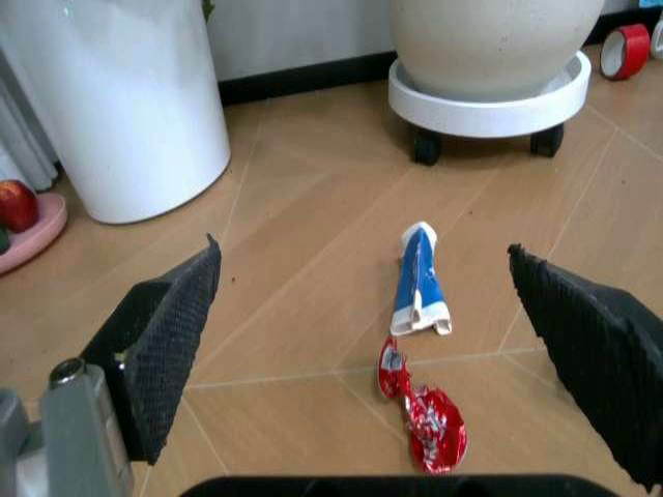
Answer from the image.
(1) How far off is the red wrapper near column 430, row 419 from whoever took this picture? Use centimetres. Round it.
Solution: 34
(2) Depth check: which is nearer the camera, the blue-white packet near column 418, row 295 or point column 496, row 189?
Solution: blue-white packet near column 418, row 295
(3) Tell me how far into the scene point column 543, row 174 sits, measured from the camera. Use centimetres. Round it.
Solution: 62
(4) Can you tell how far point column 372, row 173 is from the camera? Use centimetres. Round it.
Solution: 70
(5) how far is the red wrapper near column 430, row 419 from the blue-white packet near column 418, row 295 in real life
Use centimetres. Round it.
Solution: 12
(6) From where this photo was taken, how far away is point column 313, row 278? Use centimetres. Round it.
Solution: 53
(7) farther from camera: point column 183, row 214 than point column 353, row 75? Answer yes or no.
Solution: no
(8) Please tell me the depth of point column 644, row 84 as seen from the camera. Use centimetres. Round it.
Solution: 80
